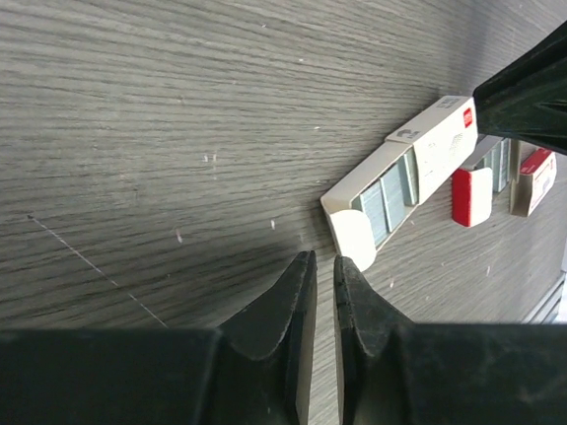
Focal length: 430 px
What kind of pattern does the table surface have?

Wood grain

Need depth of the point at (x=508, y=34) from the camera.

260 millimetres.

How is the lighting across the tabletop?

The light is soft, with the left side of the tabletop darker than the right.

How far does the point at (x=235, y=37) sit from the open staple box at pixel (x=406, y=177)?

88 millimetres.

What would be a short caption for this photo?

Robot grippers near small boxes on a table

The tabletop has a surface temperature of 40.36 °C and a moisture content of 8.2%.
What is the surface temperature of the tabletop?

The tabletop's surface temperature is 40.36 °C.

